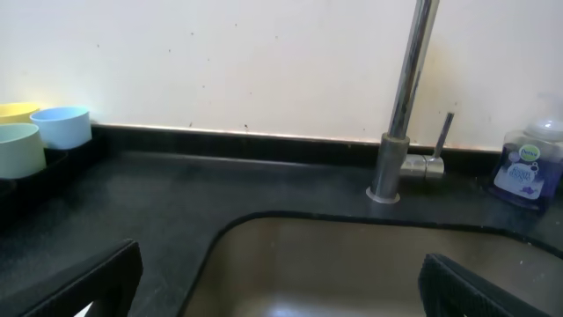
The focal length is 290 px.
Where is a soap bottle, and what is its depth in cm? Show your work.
Position in the image: (526, 174)
Edge pixels: (516, 204), (546, 118)
Apparent size = √((546 − 516)² + (204 − 118)²) = 91 px
Real size ≈ 13.0 cm
Distance = focal length × real size ÷ apparent size = 290 × 13.0 ÷ 91 = 41.4 cm
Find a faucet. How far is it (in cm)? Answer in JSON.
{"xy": [398, 164], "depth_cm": 40.8}
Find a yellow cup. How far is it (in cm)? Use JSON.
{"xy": [16, 111], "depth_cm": 47.6}
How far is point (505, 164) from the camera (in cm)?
45.0
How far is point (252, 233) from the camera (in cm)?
36.5
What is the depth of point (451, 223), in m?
0.38
